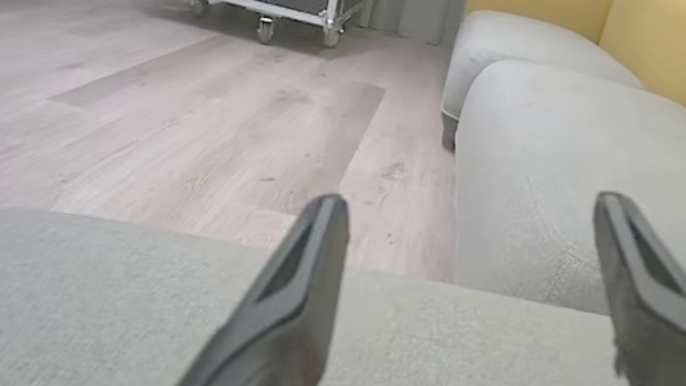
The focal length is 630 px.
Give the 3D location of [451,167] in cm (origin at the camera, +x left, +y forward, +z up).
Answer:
(-29.0, 168.1, 6.8)

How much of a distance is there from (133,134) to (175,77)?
479mm

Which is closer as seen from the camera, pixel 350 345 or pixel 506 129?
pixel 350 345

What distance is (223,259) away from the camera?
0.42m

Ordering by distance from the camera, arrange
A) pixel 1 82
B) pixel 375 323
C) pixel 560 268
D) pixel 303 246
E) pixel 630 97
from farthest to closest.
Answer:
1. pixel 1 82
2. pixel 630 97
3. pixel 560 268
4. pixel 375 323
5. pixel 303 246

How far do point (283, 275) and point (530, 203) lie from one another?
644 mm

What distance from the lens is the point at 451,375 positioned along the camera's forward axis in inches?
12.61

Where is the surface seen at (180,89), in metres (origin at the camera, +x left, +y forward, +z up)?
(0.440, 1.847, 0.290)

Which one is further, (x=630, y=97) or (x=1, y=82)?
(x=1, y=82)

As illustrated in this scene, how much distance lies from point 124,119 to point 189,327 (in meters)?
1.33

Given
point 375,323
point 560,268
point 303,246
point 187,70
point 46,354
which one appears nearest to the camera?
point 303,246

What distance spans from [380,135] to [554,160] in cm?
103.4

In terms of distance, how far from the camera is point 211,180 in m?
1.34

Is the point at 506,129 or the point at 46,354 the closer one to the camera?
the point at 46,354

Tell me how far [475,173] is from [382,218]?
375 millimetres

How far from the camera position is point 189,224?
1.17 metres

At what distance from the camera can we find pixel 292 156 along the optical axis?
1.56 meters

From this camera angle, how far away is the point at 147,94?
175.6cm

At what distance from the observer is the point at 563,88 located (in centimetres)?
119.4

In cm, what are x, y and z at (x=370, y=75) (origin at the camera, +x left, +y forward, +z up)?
(-10.6, 245.9, 45.9)

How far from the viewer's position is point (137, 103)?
5.475 ft

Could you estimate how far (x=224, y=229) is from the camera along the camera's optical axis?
1176 millimetres

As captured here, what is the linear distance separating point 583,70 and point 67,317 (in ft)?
5.15
